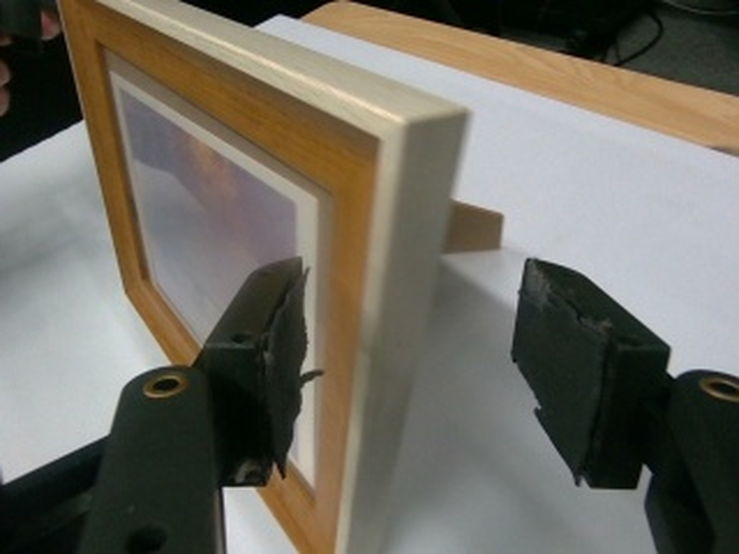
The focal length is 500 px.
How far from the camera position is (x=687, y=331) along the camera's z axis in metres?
0.26

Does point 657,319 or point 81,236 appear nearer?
point 657,319

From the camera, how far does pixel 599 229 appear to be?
31.4 cm

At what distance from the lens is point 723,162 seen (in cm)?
33.1

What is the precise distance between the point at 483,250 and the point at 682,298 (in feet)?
0.37

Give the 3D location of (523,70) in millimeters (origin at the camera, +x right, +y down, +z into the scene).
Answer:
(148, -200, 485)

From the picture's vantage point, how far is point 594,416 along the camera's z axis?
0.228 feet

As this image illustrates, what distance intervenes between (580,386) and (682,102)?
1.419 feet

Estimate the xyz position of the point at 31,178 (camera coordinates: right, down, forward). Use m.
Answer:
(-0.345, -0.100, 0.503)

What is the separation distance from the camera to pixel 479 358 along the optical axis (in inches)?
10.70

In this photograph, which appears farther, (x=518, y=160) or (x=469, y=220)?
(x=518, y=160)

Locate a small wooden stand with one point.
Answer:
[474, 227]

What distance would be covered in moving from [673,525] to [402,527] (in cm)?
18.3

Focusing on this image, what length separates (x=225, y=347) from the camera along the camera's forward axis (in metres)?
0.07

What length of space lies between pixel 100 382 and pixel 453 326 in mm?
223

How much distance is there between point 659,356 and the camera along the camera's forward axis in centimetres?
6.6

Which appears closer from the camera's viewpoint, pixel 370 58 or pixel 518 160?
pixel 518 160

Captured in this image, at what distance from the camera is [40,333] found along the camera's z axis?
354 mm
